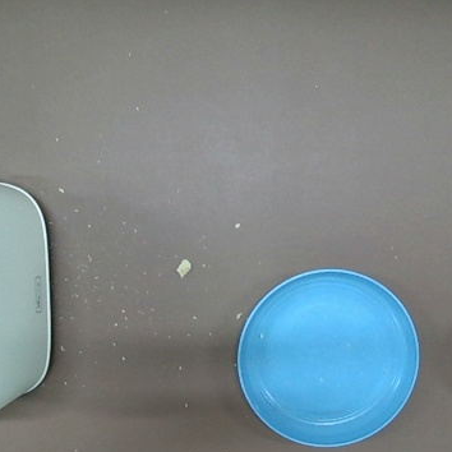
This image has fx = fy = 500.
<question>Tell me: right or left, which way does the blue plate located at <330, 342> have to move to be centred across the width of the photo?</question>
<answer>Left</answer>
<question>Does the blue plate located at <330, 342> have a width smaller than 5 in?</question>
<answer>Nope</answer>
